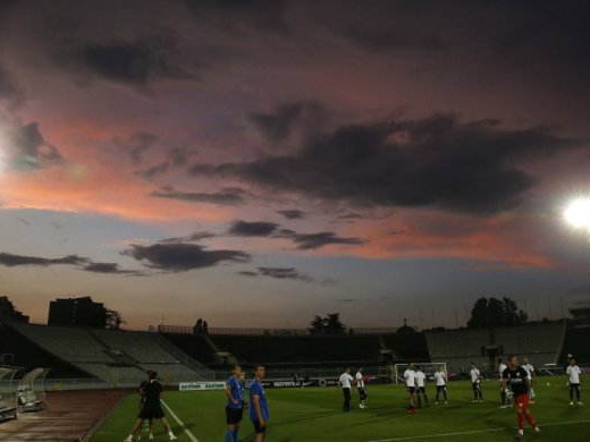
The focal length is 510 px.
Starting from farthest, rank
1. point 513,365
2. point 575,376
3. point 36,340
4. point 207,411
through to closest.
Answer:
point 36,340 → point 207,411 → point 575,376 → point 513,365

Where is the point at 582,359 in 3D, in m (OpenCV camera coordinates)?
(44.63, 21.55, 78.52)

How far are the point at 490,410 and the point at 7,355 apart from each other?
209 ft

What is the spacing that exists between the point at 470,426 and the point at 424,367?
60.5 meters

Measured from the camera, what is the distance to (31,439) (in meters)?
19.1

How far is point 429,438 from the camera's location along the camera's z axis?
1592 centimetres

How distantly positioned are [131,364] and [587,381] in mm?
59534

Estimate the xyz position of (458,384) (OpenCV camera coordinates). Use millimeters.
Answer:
(16772, 16747, 52080)

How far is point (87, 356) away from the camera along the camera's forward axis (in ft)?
244

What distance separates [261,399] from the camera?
12.6 meters

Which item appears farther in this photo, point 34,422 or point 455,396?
point 455,396

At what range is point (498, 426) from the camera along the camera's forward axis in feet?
59.3

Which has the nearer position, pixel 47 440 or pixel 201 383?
pixel 47 440

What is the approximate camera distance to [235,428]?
13267 millimetres

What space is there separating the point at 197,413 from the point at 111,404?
12590 millimetres

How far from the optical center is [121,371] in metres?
72.6

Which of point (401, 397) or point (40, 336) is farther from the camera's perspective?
point (40, 336)

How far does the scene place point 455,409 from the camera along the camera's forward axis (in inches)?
999

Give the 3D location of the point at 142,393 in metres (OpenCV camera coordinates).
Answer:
(-5.18, 5.88, 17.64)

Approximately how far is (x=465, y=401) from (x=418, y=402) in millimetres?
3037

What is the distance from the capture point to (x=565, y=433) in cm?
1571

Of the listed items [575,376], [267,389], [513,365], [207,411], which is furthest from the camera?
[267,389]

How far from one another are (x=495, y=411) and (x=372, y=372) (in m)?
50.0
